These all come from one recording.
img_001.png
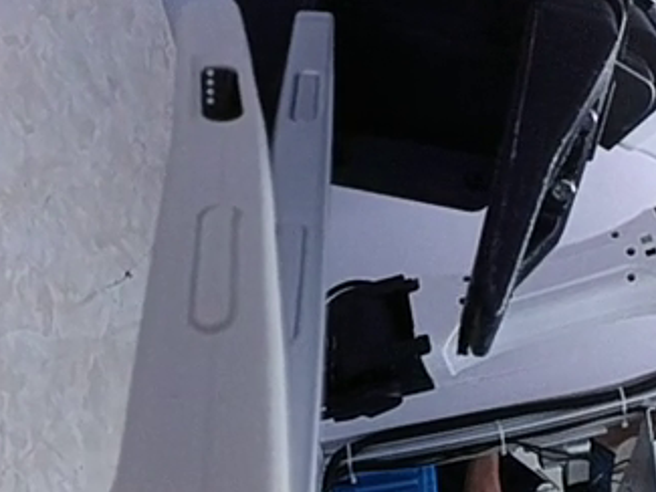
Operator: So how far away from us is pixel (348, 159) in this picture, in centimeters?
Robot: 18.4 cm
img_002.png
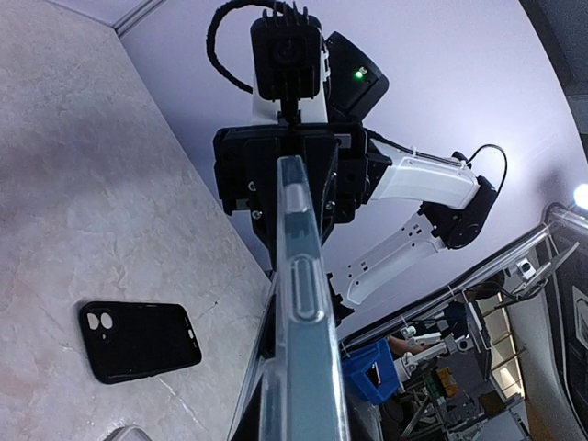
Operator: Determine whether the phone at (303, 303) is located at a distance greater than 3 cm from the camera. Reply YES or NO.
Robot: YES
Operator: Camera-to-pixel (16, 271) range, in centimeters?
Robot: 19.1 cm
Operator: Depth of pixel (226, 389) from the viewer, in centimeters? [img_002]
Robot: 36.6 cm
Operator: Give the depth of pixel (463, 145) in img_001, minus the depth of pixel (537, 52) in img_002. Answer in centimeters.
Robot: -42.5 cm
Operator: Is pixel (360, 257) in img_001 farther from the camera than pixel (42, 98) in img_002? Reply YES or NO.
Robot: YES
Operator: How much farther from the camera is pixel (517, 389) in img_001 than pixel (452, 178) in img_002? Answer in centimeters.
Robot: 41.2 cm
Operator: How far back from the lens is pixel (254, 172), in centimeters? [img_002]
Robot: 17.7 cm
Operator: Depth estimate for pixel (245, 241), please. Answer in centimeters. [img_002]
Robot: 73.6 cm
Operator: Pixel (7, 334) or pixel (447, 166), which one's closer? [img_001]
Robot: pixel (447, 166)
